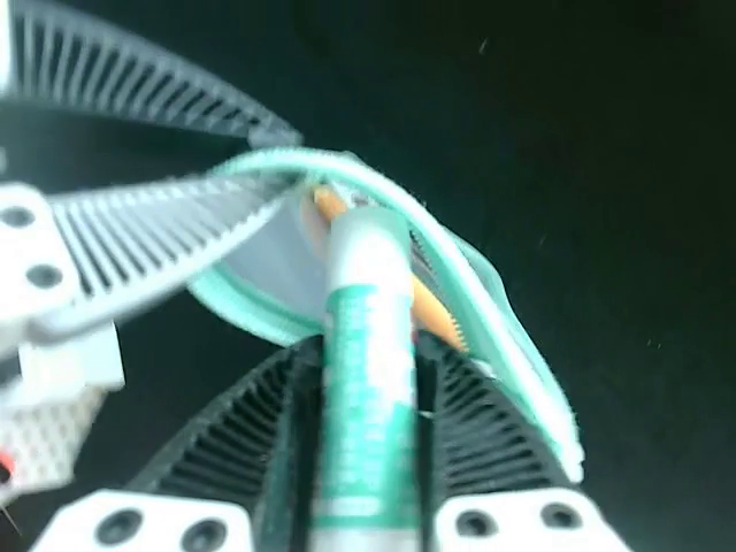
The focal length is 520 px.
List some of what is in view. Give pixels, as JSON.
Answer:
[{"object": "orange pencil", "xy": [436, 308]}]

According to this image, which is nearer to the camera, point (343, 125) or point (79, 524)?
point (79, 524)

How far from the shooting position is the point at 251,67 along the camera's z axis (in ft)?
1.155

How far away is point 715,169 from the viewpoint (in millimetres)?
352

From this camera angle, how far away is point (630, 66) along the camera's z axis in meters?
0.367

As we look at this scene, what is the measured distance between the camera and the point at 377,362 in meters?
0.115

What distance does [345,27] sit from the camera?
362 mm

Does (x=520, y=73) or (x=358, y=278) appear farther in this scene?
(x=520, y=73)

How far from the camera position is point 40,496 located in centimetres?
28.1

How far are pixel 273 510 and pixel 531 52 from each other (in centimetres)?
36.4

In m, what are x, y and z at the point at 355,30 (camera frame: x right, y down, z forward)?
(-0.005, -0.165, 0.362)

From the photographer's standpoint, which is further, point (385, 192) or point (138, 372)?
point (138, 372)

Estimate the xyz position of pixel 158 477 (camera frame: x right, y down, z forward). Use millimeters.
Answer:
(-32, 33, 83)

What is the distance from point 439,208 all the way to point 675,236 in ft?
0.506

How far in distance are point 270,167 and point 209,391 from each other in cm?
19.1

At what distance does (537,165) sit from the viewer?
347 mm

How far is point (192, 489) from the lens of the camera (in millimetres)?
83

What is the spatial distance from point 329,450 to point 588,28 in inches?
14.78
